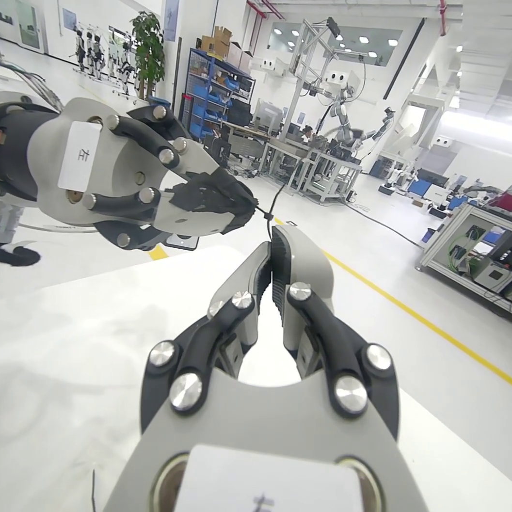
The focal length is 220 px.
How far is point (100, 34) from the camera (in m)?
4.295
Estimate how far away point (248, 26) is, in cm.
556.1
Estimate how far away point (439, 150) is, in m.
5.430
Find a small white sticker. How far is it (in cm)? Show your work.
Position in the image: (82, 143)
Edges: (71, 190), (87, 122)
Span in the image = sqrt((87 - 71)**2 + (190 - 122)**2) = 70 px
Real span ~ 3.9 cm
Distance = focal length * real span / span in the image = 220 * 3.9 / 70 = 12.3 cm
